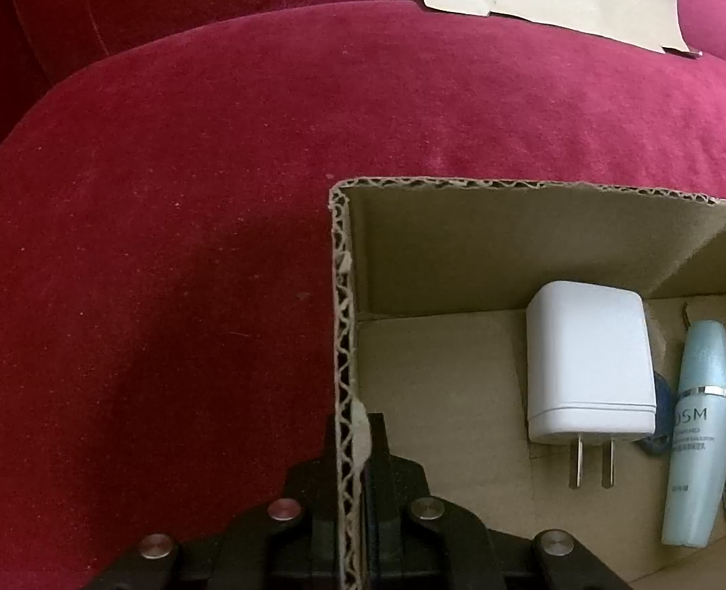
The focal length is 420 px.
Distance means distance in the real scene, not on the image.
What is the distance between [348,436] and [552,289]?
0.089m

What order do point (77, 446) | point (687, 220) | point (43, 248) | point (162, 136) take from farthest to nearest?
point (162, 136)
point (43, 248)
point (77, 446)
point (687, 220)

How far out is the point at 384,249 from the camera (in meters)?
0.111

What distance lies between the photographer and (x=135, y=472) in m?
0.120

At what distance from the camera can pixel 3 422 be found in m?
0.126

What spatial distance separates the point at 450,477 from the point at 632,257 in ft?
0.313

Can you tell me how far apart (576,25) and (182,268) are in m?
0.366

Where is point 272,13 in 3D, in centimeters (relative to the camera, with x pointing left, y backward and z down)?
(7.4, -28.7, -24.2)

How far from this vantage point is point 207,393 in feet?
0.442

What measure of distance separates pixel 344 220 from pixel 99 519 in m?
0.135

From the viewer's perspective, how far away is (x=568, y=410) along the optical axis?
10.5cm

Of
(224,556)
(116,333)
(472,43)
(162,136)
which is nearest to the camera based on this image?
(224,556)

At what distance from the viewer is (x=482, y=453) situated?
0.123m

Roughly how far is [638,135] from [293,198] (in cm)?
21.4

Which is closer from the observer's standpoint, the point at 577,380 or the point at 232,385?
the point at 577,380

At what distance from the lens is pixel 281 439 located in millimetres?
127

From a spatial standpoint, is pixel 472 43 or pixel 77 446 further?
pixel 472 43

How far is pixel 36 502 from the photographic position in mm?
111

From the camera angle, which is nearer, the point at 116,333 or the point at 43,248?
the point at 116,333

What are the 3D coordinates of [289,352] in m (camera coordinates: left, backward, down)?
(0.026, -0.142, 0.020)

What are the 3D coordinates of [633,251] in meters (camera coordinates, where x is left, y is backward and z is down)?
(-0.089, -0.115, -0.016)

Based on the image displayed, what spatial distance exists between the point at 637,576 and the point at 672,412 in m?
0.065

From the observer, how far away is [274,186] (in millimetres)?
181
